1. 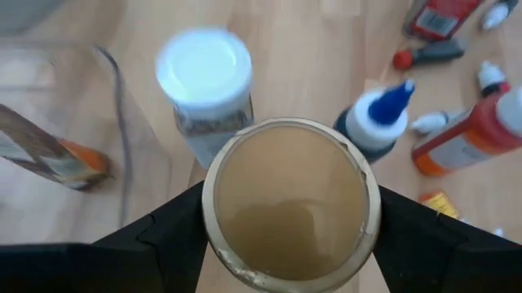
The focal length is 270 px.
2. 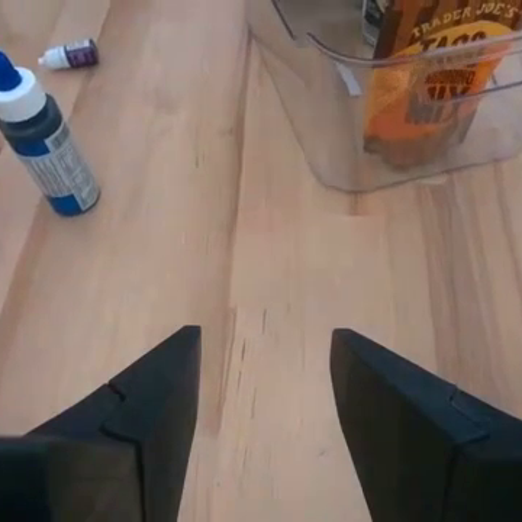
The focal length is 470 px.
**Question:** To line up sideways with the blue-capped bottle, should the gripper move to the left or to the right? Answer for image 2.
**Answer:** left

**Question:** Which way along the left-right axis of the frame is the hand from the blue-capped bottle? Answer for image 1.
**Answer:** left

